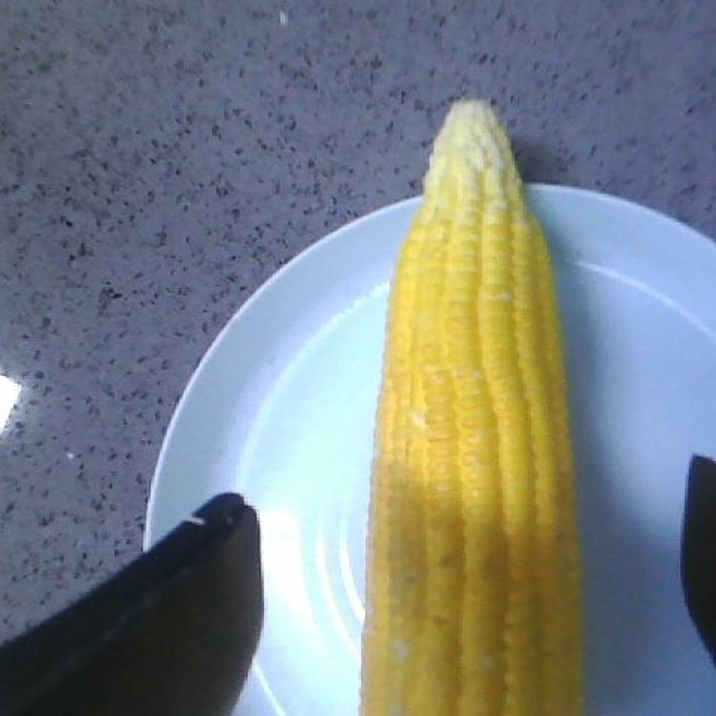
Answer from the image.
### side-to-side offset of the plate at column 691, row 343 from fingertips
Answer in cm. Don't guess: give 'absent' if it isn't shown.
5.7 centimeters right

